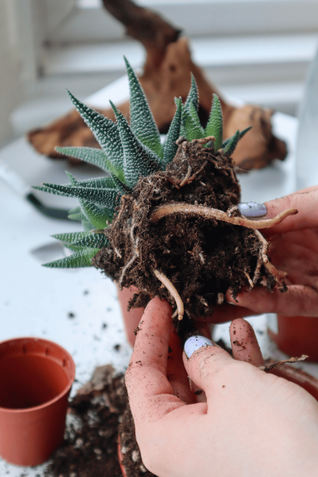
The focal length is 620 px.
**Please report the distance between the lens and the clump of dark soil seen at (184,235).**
~0.272 m.

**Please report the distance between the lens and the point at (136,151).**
~0.271 m.

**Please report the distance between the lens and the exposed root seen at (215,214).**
~0.265 m.

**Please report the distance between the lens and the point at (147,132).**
~0.295 m.

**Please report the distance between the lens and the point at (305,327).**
~0.338 m.

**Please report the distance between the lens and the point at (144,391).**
~0.243 m.

